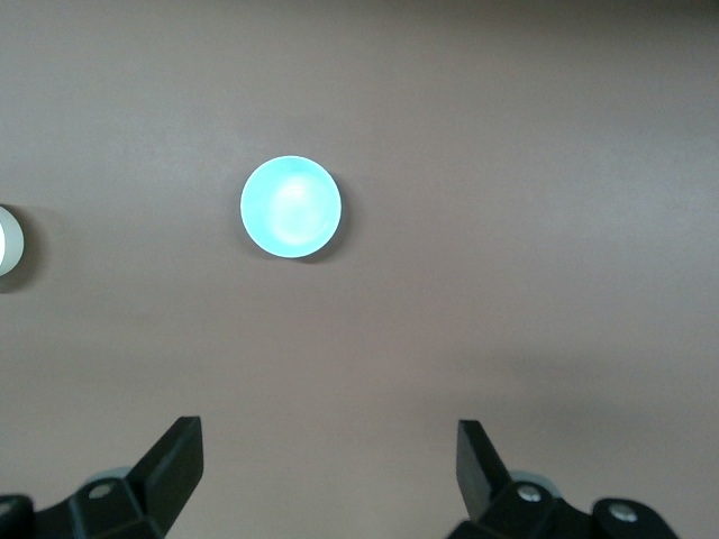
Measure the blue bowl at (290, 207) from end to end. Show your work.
Real size ≈ 12.2 cm
Edge pixels: (240, 207), (342, 207)
Apparent size = 342 − 240 = 102 px
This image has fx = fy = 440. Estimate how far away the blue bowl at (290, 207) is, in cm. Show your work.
Depth = focal length × real size ÷ apparent size = 440 × 12.2 ÷ 102 = 52.6 cm
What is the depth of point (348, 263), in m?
0.564
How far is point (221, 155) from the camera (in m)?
0.557
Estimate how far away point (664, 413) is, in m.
0.567
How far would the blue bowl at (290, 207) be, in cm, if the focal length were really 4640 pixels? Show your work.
Depth = focal length × real size ÷ apparent size = 4640 × 12.2 ÷ 102 = 555.0 cm
